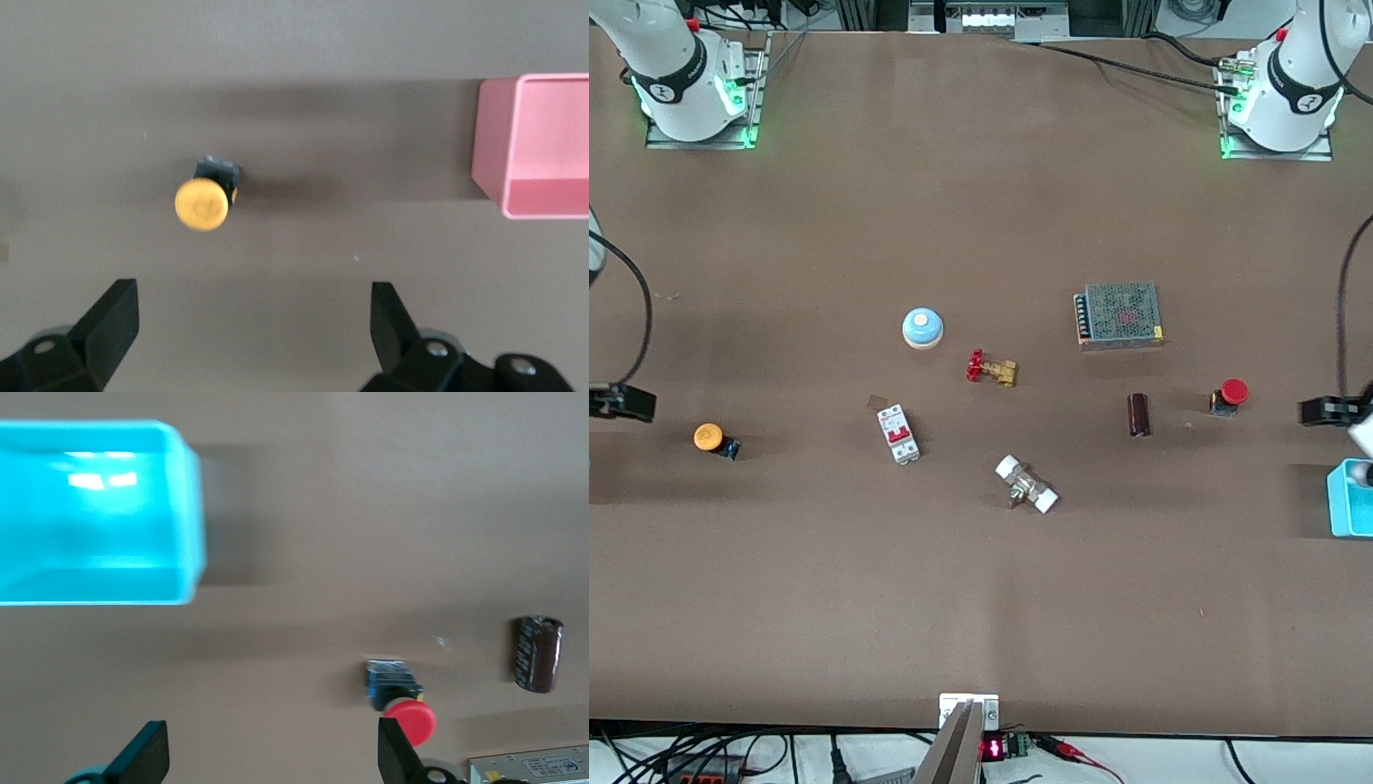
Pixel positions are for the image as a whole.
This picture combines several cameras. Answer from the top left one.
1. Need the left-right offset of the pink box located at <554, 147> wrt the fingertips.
Around 10.1 inches to the right.
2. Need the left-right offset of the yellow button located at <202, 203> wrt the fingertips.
Around 1.9 inches to the left.
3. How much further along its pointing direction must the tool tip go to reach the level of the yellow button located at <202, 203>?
Approximately 5.0 inches.
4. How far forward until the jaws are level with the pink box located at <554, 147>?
Close to 7.7 inches.
